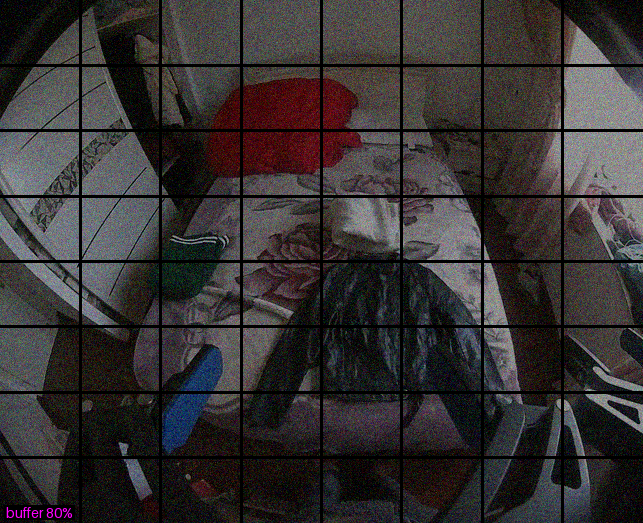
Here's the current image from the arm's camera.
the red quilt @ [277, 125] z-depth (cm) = 117
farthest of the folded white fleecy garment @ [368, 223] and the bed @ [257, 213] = bed
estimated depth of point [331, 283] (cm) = 81
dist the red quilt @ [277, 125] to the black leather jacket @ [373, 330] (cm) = 112
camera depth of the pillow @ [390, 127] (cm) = 135
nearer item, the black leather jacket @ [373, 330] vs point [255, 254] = black leather jacket @ [373, 330]
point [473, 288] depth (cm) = 78
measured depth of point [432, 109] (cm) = 138
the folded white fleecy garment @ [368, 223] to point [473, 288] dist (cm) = 45
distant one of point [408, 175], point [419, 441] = point [408, 175]
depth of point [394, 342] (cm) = 69
